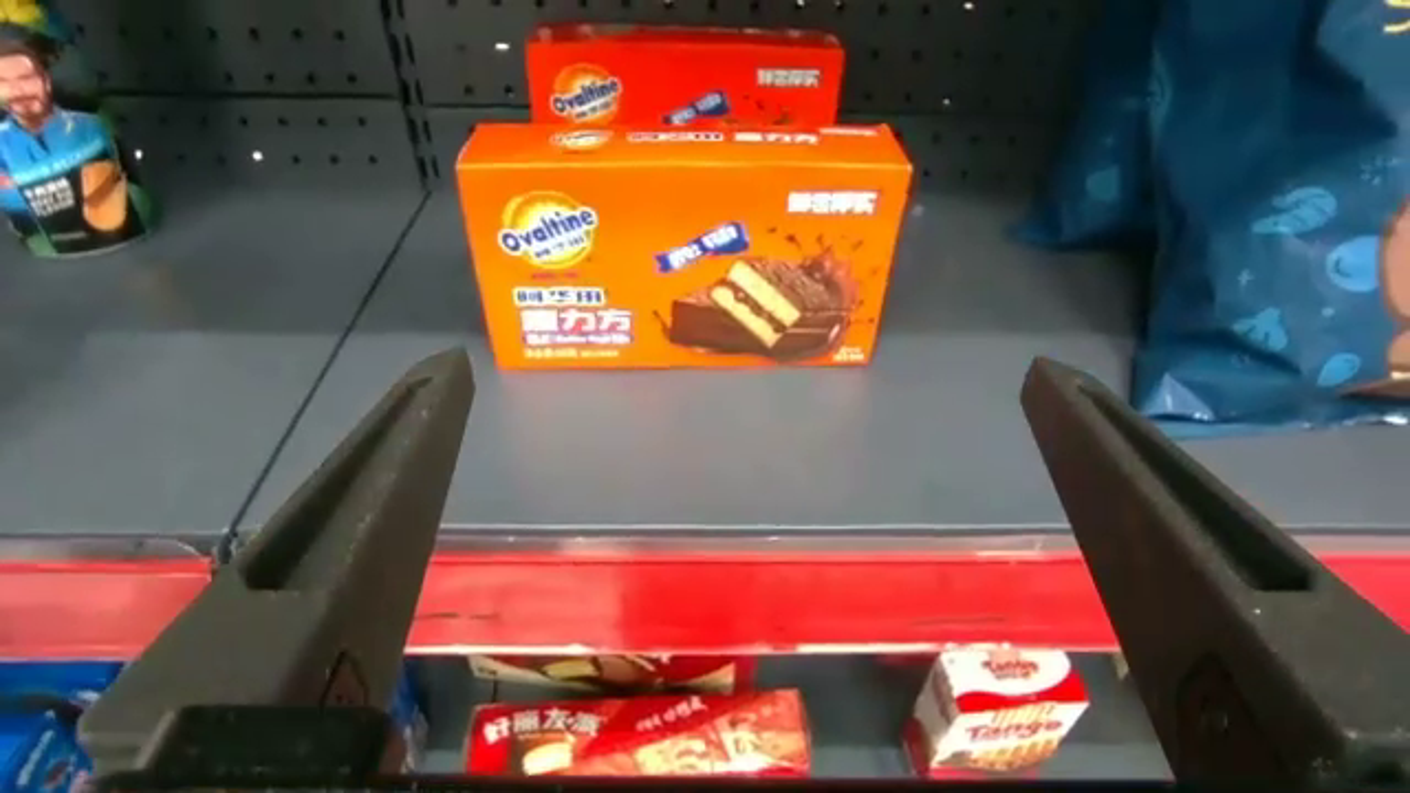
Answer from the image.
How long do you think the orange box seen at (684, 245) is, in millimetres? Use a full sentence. The estimated length of the orange box seen at (684, 245) is 180 millimeters.
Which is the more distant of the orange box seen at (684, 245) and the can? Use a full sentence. In this photo, of the orange box seen at (684, 245) and the can, the more distant one is the can.
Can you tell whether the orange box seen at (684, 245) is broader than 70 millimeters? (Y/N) Y
